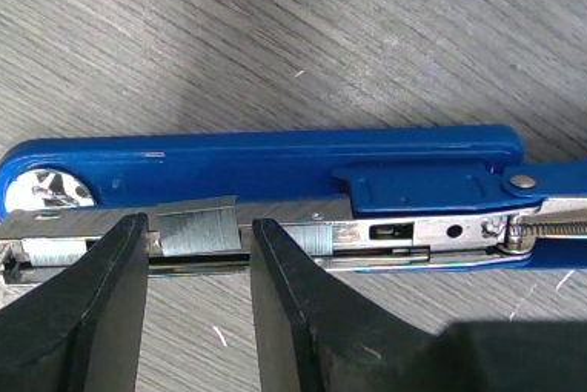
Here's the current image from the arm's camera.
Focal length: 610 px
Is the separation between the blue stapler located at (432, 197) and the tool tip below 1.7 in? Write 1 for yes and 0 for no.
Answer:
0
